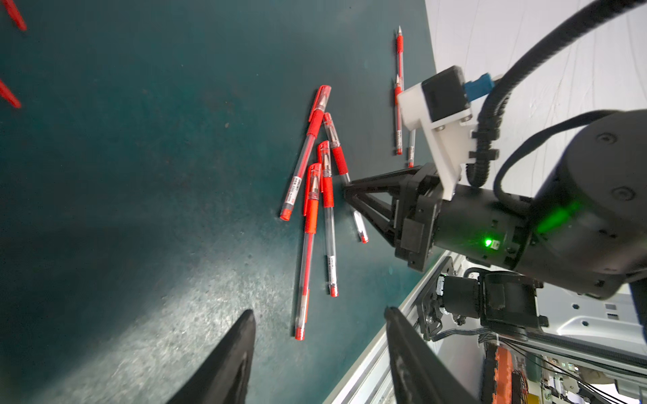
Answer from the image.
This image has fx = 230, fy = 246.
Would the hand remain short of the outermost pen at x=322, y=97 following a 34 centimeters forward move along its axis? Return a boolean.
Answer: False
